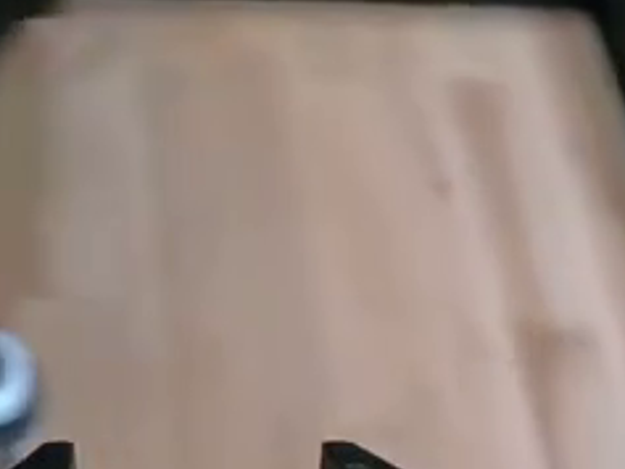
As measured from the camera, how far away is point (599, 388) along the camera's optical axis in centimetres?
40.9

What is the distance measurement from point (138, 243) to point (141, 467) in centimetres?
10.2

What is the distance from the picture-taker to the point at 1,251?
13.99 inches

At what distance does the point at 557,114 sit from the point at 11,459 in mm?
331

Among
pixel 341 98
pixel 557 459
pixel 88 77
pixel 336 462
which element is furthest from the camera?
pixel 341 98

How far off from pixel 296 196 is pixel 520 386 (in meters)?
0.13

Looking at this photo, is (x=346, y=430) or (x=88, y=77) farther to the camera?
(x=88, y=77)

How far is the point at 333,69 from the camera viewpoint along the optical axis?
458 millimetres

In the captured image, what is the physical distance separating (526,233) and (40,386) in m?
0.24

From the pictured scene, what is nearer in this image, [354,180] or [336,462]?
[336,462]

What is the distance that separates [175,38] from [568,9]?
22.2 cm

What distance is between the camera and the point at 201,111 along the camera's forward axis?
1.387 feet

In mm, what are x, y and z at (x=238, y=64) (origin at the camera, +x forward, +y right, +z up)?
(443, -39, 85)

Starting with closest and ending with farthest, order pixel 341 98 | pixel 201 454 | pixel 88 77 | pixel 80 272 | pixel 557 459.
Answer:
1. pixel 201 454
2. pixel 80 272
3. pixel 557 459
4. pixel 88 77
5. pixel 341 98

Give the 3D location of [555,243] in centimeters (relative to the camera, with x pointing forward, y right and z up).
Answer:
(44.2, 11.2, -0.6)

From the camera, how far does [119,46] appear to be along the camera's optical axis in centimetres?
42.8

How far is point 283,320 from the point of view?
0.38 m

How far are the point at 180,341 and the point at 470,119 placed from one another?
0.20 m

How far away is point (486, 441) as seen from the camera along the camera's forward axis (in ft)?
1.25

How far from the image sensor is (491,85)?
481mm

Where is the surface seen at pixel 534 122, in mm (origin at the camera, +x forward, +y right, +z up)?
(476, 108, 55)

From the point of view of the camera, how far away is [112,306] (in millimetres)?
359

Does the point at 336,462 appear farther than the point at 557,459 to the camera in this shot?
No
